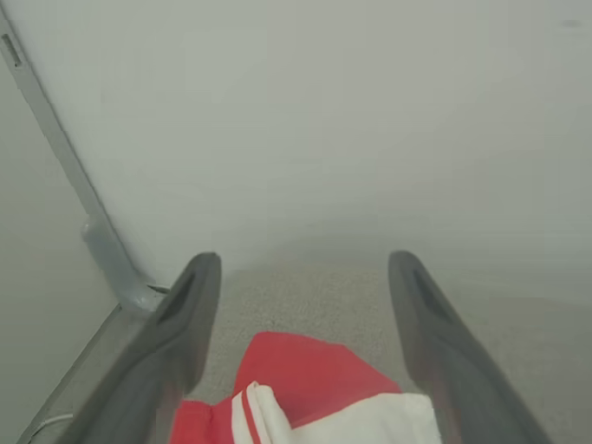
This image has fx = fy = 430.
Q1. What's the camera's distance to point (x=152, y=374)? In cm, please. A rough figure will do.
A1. 7 cm

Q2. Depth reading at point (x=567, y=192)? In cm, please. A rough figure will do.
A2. 42 cm

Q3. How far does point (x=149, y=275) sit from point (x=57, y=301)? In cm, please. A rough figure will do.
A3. 21 cm

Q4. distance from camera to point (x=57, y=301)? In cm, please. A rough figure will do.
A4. 65 cm

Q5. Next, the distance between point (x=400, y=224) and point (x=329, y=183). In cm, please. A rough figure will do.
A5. 10 cm

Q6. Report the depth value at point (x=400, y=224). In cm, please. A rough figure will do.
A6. 53 cm

